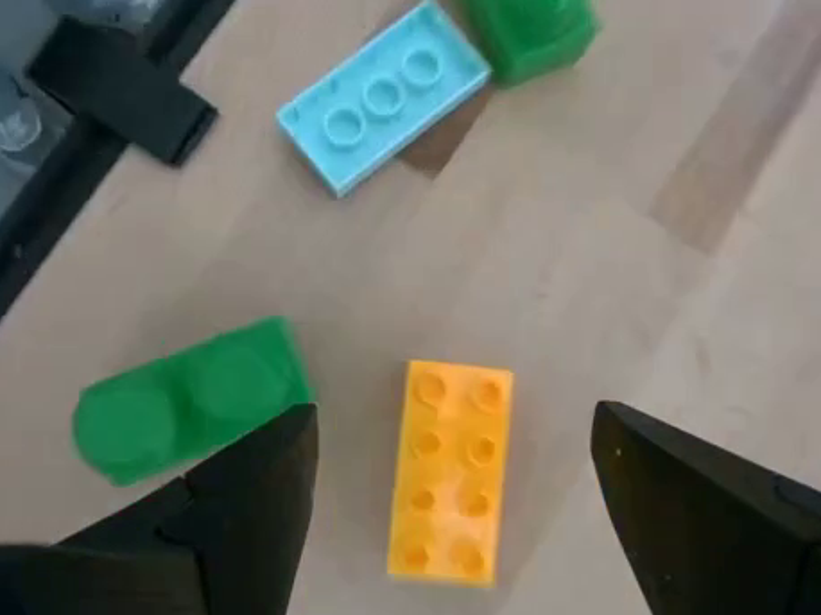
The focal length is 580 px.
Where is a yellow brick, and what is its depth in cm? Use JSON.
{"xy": [450, 470], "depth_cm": 16.7}
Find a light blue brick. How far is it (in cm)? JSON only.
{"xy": [380, 95], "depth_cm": 18.5}
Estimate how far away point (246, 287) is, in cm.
19.0
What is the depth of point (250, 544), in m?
0.07
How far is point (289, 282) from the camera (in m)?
0.19
